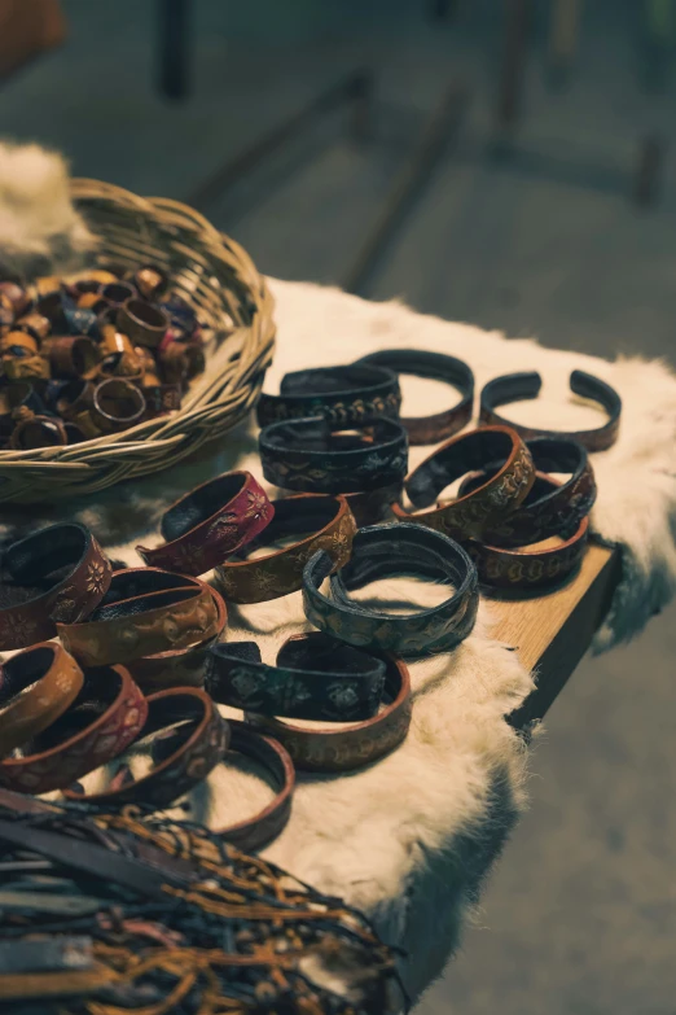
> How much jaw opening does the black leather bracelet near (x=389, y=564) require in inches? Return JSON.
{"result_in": 2.6}
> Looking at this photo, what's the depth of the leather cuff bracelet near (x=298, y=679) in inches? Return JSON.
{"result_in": 25.2}
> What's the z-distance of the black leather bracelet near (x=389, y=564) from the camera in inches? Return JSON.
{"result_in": 29.4}
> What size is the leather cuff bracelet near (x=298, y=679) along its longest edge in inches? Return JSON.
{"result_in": 2.4}
